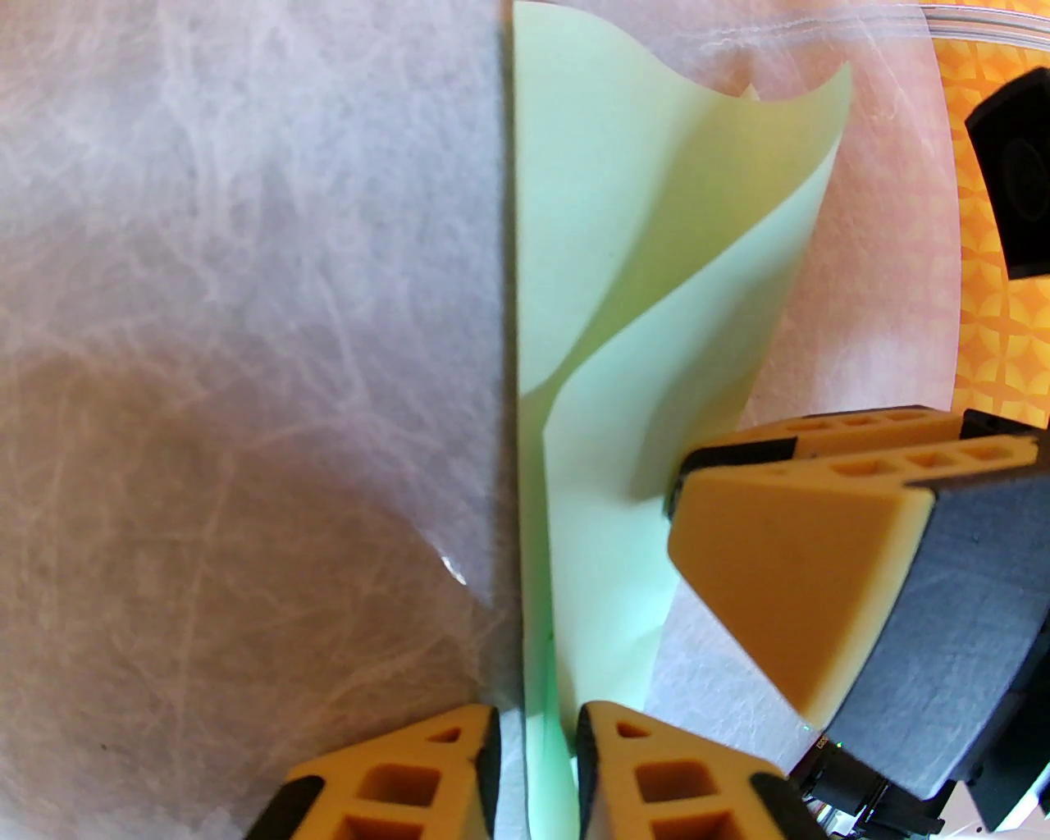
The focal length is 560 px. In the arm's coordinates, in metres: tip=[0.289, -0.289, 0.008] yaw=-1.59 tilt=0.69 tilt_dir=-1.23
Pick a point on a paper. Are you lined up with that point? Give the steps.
Paper: pixel (668, 199)
Spot straight below the gripper: (490, 693)
Gap right in the picture ≈ 0.034 m
Gap up in the picture ≈ 0.087 m
Picture right, in the arm's axes = (cos(yaw), sin(yaw)) = (cos(-1.59), sin(-1.59)) = (-0.019, -1.000)
Picture up, in the arm's axes = (-sin(yaw), cos(yaw)) = (1.000, -0.019)
Move = gap right × picture right + gap up × picture up = 0.034 × (-0.019, -1.000) + 0.087 × (1.000, -0.019) = (0.086, -0.036) m
New position = tip + move = (0.289, -0.289) + (0.086, -0.036) = (0.375, -0.325) m
Distance to move = √(0.086² + (-0.036)²) = 0.093 m
Lined up (within 0.02 m)? 0.093 ≥ 0.02, so no
